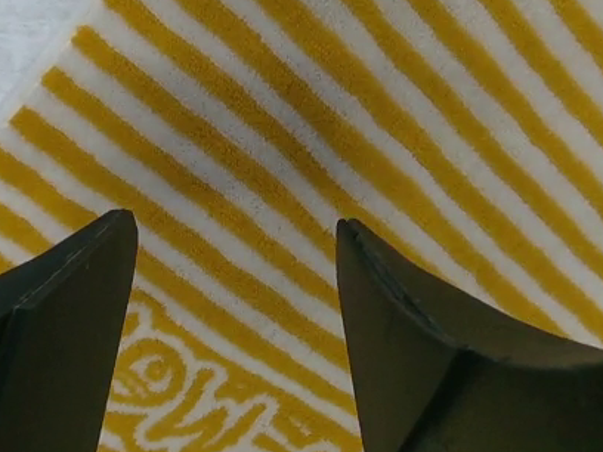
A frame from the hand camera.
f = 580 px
Question: Do I correct left or right to get aligned with the towel at pixel column 430, row 21?
Answer: right

Question: Distance from the jaw tips to the towel at pixel column 430, row 21 along the approach axis (inches)? Leave out the unit.
Answer: 2.8

